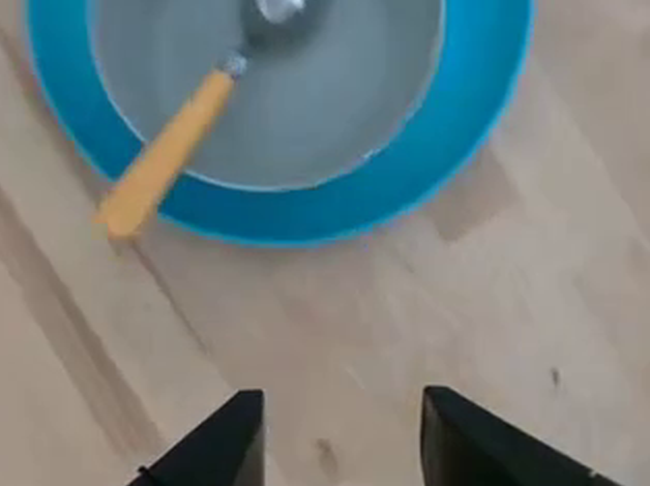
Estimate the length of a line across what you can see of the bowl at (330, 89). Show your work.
True size ≈ 15.4 cm
Edges: (94, 57), (435, 57)
Size in the image = 435 - 94 = 341 px
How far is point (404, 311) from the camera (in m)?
0.36
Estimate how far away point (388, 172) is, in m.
0.34
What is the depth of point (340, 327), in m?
0.36
